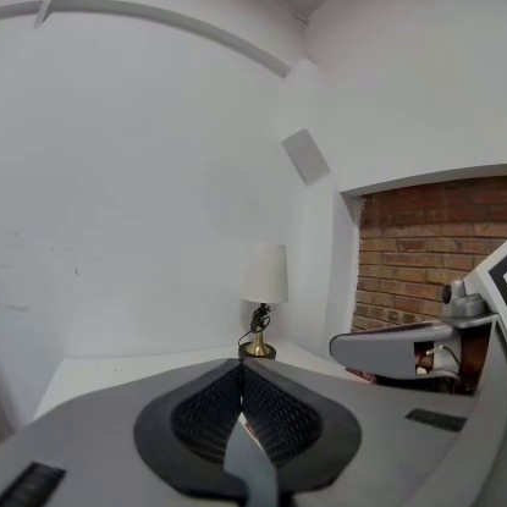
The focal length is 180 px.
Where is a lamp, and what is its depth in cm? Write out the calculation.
Location: (265, 286)
Opposite edges: (245, 299), (286, 301)
Size in pixels = sqrt((286 - 245)^2 + (301 - 299)^2) = 41 px
True size ≈ 12.3 cm
Depth = focal length * true size / size in pixels = 180 * 12.3 / 41 = 54.0 cm
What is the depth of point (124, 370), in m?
0.422
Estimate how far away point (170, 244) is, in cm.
56.3
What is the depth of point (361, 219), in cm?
80.3
